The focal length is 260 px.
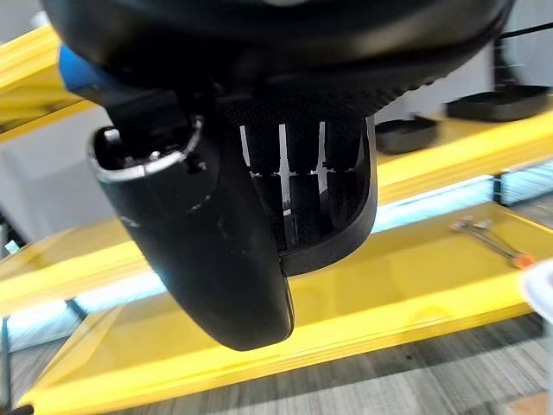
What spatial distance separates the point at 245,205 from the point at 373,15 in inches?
1.66

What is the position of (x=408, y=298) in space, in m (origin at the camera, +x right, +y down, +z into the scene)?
(0.297, 0.187, 0.580)

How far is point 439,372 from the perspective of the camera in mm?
534

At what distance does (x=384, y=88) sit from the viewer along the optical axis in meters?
0.05

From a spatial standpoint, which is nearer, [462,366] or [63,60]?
[63,60]

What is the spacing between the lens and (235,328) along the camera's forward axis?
78mm

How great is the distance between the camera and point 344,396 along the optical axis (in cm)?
54.2

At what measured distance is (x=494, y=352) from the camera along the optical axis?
0.53m

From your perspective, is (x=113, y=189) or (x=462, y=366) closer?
(x=113, y=189)

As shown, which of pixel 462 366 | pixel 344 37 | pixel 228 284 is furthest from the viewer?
pixel 462 366

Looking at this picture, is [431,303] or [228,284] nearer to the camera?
[228,284]

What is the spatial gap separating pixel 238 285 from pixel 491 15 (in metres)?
0.07

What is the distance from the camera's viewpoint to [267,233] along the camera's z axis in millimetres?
70

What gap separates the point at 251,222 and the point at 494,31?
61 millimetres

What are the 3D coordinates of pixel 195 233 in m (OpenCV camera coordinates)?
(-0.018, 0.004, 0.057)

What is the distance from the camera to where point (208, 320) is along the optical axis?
0.08m

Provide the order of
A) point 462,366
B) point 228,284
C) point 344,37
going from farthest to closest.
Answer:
point 462,366, point 228,284, point 344,37

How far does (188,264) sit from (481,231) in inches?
32.67

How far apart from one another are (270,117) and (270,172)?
82mm

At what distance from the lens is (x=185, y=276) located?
0.212 ft

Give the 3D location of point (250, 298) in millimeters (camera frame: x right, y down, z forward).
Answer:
(-7, 23, 72)

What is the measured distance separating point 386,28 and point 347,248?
63 millimetres

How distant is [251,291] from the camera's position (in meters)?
0.07
